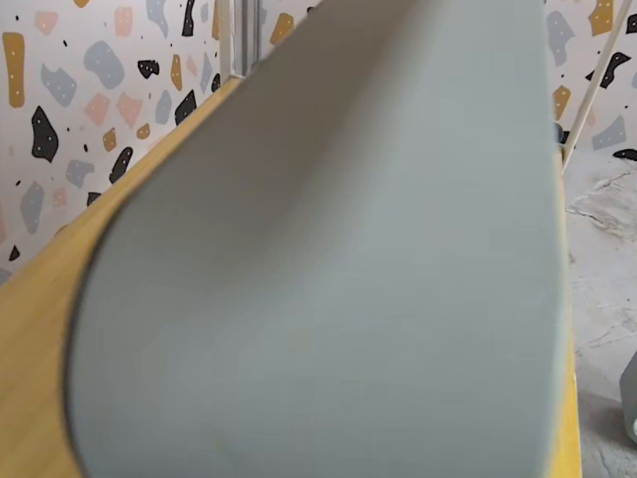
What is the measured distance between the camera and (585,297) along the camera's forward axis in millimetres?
460

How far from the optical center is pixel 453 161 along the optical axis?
7.0 cm

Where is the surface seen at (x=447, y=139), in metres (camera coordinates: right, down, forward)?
(0.017, -0.012, 0.074)

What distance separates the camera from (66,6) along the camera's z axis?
1.431ft

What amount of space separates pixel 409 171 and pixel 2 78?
0.411 metres

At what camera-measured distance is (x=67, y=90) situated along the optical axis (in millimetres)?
453

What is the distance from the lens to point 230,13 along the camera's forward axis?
70.6 centimetres

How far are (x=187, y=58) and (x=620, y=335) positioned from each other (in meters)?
0.529

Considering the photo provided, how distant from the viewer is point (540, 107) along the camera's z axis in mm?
83

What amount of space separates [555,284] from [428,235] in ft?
0.043

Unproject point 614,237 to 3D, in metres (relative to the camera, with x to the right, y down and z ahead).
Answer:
(0.284, 0.002, 0.536)

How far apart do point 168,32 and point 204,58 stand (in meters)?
0.097

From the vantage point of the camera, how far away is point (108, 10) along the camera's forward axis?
491 mm

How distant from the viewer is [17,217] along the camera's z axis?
1.373ft

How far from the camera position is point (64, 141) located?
0.460 m

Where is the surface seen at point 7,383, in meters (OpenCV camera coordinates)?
(-0.092, 0.040, 0.145)

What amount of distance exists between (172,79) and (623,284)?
0.508 metres
